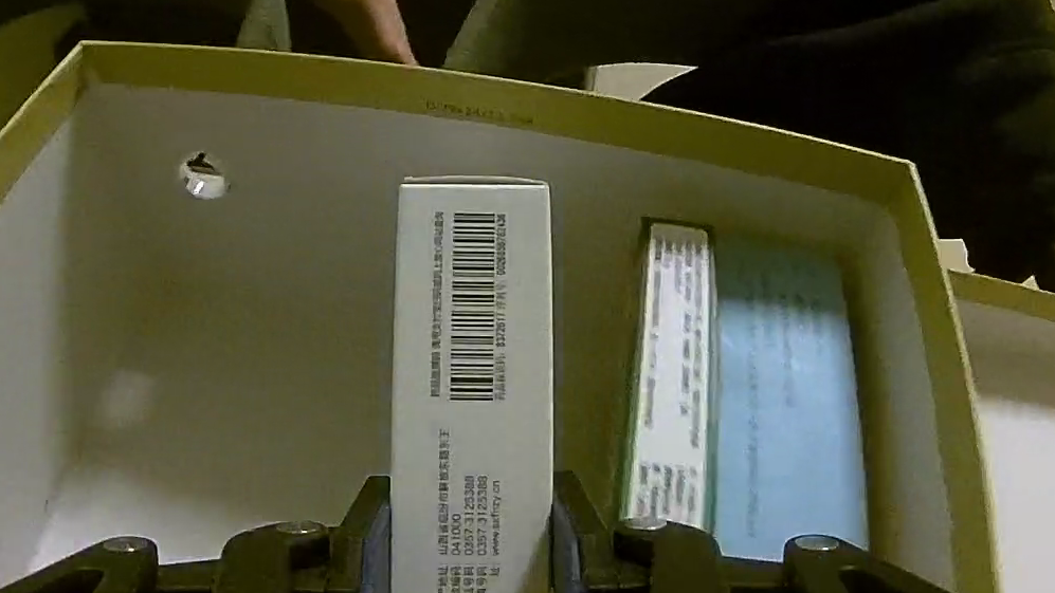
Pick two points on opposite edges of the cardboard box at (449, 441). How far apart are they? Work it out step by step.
True span: about 2.4 cm
Opposite edges: (393, 441), (552, 443)
Span in the image = sqrt((552 - 393)^2 + (443 - 441)^2) = 159 px
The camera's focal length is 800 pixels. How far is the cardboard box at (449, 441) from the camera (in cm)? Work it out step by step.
Depth = focal length * true span / span in the image = 800 * 2.4 / 159 = 12.1 cm
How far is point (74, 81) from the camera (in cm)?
18.9
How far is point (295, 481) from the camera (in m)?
0.24
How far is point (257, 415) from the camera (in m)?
0.25
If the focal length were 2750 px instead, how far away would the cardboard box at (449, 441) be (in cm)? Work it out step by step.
Depth = focal length * true span / span in the image = 2750 * 2.4 / 159 = 41.5 cm
